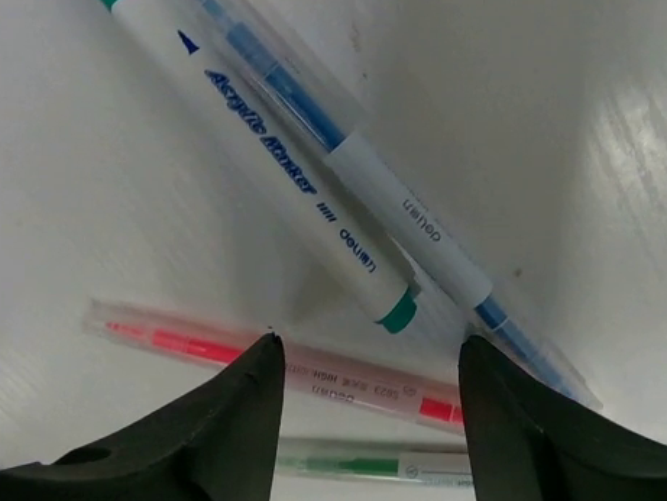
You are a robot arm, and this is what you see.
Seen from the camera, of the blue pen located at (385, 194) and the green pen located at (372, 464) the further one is the green pen.
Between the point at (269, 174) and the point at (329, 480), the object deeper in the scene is the point at (329, 480).
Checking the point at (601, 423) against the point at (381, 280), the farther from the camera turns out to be the point at (381, 280).
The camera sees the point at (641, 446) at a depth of seven centimetres.
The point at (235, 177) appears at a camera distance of fourteen centimetres.
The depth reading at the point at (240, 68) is twelve centimetres.
